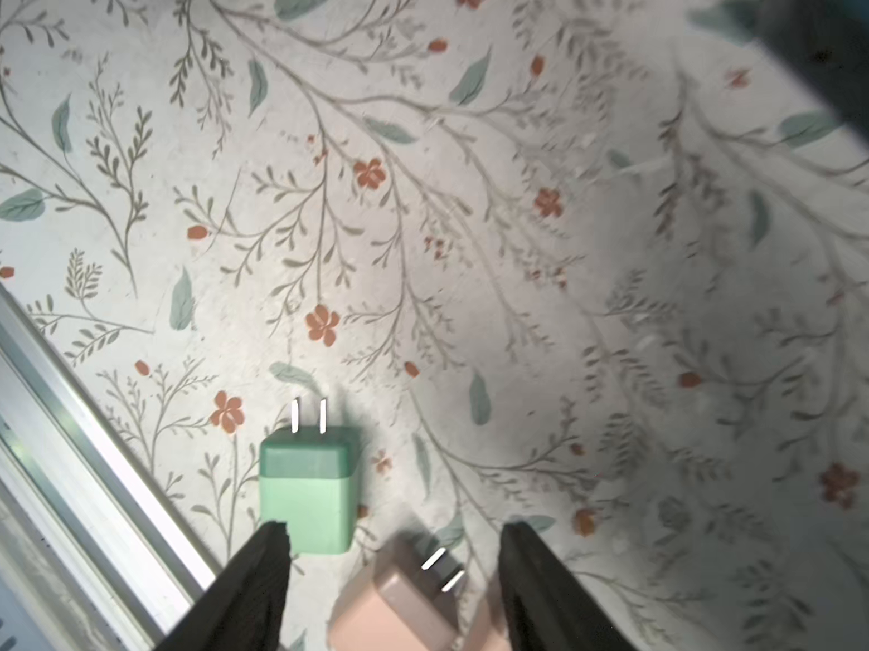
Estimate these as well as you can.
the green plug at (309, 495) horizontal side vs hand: left
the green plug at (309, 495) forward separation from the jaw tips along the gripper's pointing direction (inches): 2
